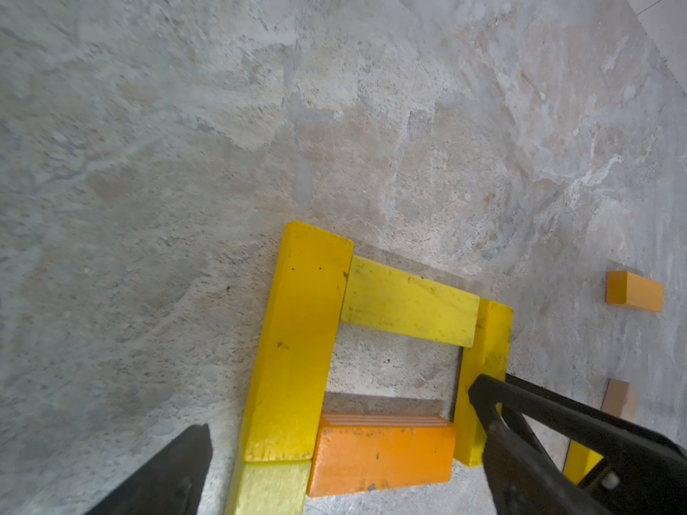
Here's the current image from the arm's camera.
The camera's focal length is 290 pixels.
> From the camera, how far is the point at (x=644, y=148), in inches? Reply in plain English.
The point at (x=644, y=148) sits 12.4in from the camera.
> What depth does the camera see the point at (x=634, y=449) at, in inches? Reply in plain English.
The range from the camera to the point at (x=634, y=449) is 4.8in.
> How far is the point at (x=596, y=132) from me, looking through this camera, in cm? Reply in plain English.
In this image, the depth of the point at (x=596, y=132) is roughly 26.5cm.
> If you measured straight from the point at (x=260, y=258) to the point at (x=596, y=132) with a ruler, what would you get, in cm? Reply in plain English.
A string stretched from the point at (x=260, y=258) to the point at (x=596, y=132) would measure 32.0cm.
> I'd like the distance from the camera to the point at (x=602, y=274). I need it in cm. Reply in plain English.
The camera sees the point at (x=602, y=274) at a depth of 26.3cm.
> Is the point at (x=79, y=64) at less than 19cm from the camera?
yes
